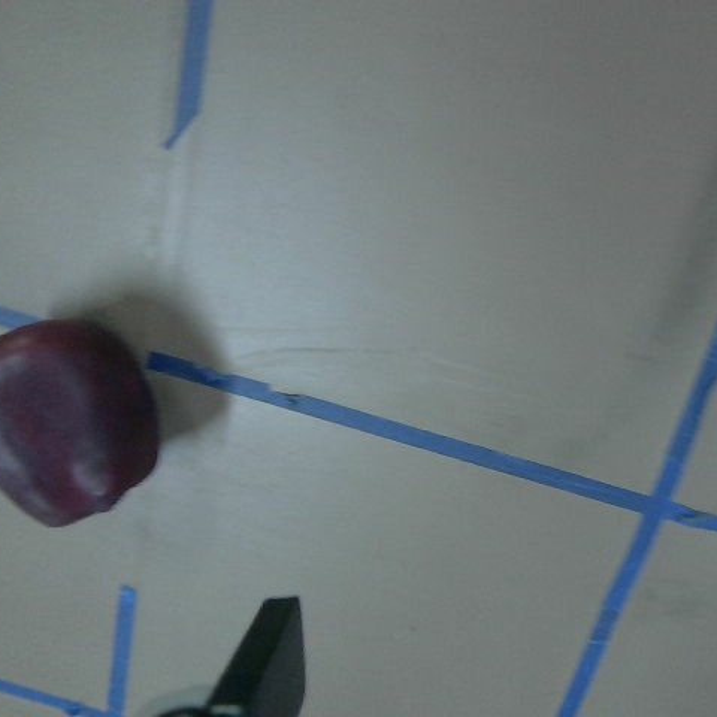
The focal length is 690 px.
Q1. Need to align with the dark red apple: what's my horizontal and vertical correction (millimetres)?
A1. left 176, up 14

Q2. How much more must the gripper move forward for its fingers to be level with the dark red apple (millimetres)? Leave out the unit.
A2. 129

